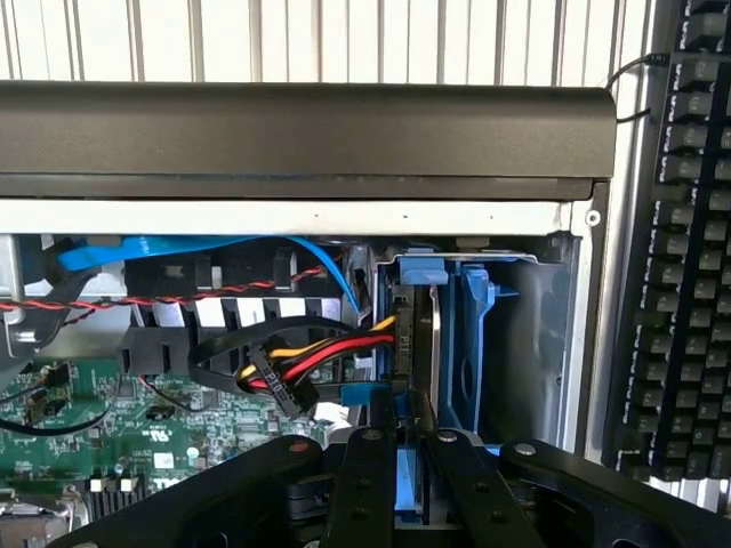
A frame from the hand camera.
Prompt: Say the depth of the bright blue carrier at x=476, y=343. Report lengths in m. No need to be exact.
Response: 0.20

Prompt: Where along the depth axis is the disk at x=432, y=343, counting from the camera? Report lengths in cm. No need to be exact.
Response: 17

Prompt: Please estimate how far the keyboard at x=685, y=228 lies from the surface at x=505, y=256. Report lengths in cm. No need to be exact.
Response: 20

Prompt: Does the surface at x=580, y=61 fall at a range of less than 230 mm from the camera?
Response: No

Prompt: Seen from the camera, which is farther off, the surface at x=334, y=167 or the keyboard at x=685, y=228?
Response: keyboard at x=685, y=228

